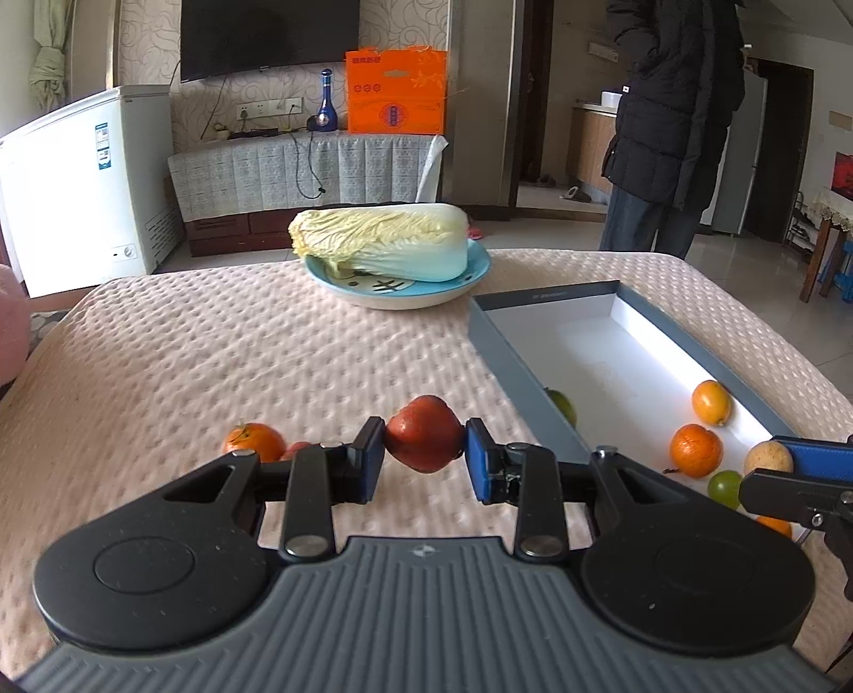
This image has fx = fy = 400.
Q: To stretch a string straight from the camera to one object, which needs the shorter string, the napa cabbage or the red apple?
1) the napa cabbage
2) the red apple
A: 2)
Q: Does `assert z(the dark padded coat) >= z(the red apple)` pass, with z the distance along the camera's optical axis?
1) yes
2) no
A: 1)
Q: A rope from the camera is just long enough to reach the dark padded coat. Would it reach the napa cabbage too?
1) yes
2) no
A: 1)
Q: In a photo editor, should I drag the dark padded coat right or left to bring it horizontally closer to the red apple?
1) left
2) right
A: 1)
Q: If the napa cabbage were shoved sideways into the dark padded coat, which side of the napa cabbage would take the hit, right or left, as the camera sees it?
1) left
2) right
A: 2)
